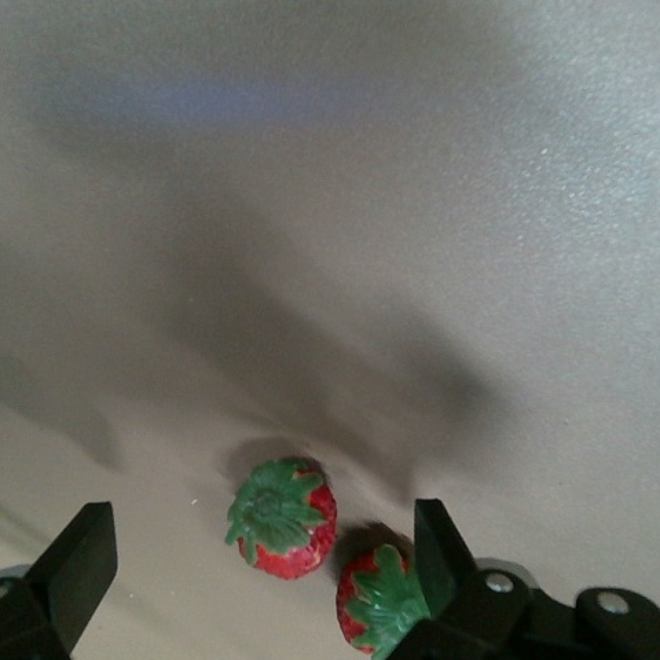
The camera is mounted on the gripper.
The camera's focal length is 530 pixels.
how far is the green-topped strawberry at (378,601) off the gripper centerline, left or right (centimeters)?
3.3 right

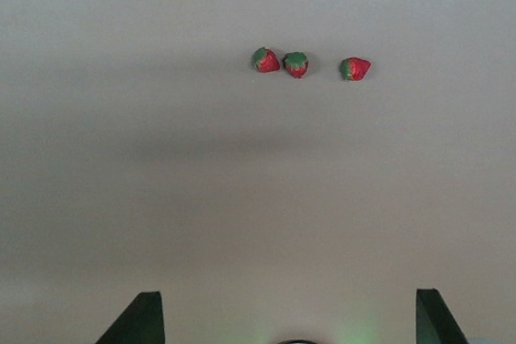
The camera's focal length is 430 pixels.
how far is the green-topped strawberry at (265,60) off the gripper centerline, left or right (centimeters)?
5.5 left

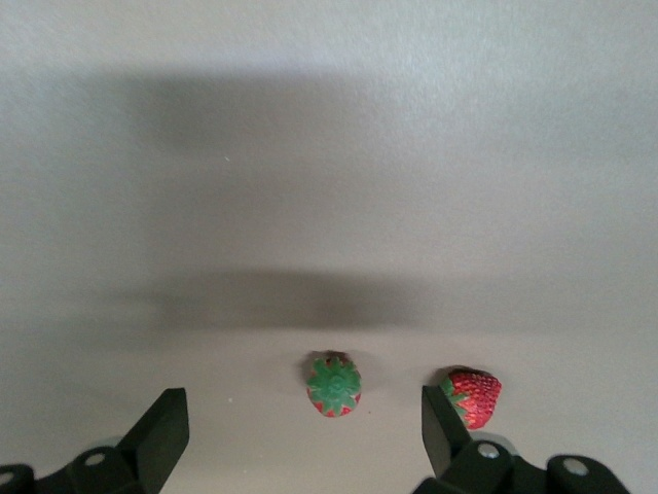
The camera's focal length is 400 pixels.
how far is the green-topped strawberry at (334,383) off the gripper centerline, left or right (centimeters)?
1.3 right

